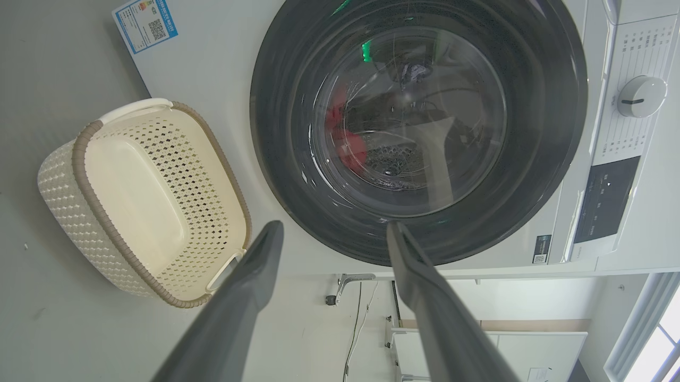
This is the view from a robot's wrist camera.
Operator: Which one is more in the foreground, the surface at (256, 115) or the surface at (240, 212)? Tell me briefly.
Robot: Looks like the surface at (256, 115).
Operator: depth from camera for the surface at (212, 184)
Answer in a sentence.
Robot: Its depth is about 46.5 centimetres.
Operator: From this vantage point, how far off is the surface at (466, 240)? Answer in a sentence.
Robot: I'd estimate 43.4 centimetres.
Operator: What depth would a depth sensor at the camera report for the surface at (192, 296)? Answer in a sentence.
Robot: The camera is 40.4 centimetres from the surface at (192, 296).
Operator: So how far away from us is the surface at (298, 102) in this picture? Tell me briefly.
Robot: Somewhere near 39.3 centimetres.
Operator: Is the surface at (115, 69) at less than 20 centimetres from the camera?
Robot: no
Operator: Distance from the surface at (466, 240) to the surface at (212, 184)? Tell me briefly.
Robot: Close to 45.4 centimetres.
